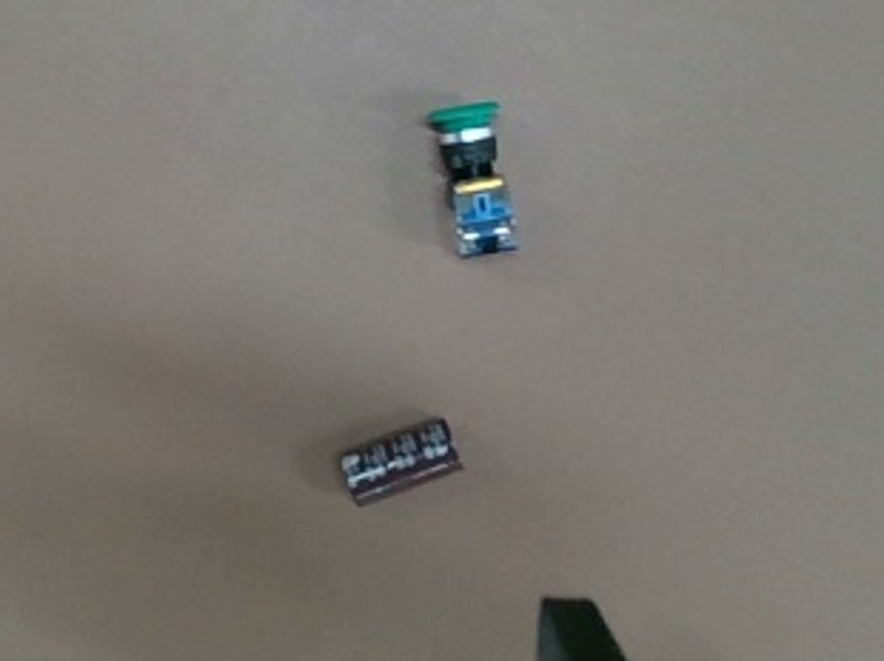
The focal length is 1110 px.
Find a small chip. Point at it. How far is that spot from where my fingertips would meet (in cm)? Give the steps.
Where the fingertips would meet: pixel (225, 625), depth ≈ 16.4 cm
Small chip: pixel (414, 454), depth ≈ 58.7 cm
Ahead = object depth - fingertip depth = 58.7 - 16.4 = 42.3 cm
Right of the fingertips ≈ 7.3 cm
Down from the fingertips ≈ 6.3 cm
Distance = sqrt(ahead^2 + right^2 + down^2) = sqrt(42.3^2 + 7.3^2 + 6.3^2) = 43.4 cm
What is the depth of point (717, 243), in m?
0.600
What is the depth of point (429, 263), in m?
0.604
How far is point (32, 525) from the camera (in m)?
0.619
